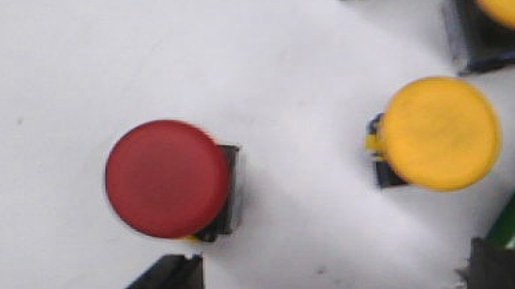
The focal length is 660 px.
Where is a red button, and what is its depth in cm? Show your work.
Position in the image: (166, 169)
Endpoints: (106, 179), (228, 179)
Span in the image = 228 - 106 = 122 px
Actual span: about 3.8 cm
Depth = focal length * actual span / span in the image = 660 * 3.8 / 122 = 20.6 cm
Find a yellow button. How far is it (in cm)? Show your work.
Position in the image: (438, 132)
Endpoints: (379, 133), (499, 133)
Span in the image = 499 - 379 = 120 px
Actual span: about 3.9 cm
Depth = focal length * actual span / span in the image = 660 * 3.9 / 120 = 21.4 cm
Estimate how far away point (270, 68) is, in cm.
28.9
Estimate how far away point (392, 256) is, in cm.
27.9
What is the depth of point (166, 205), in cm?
20.3
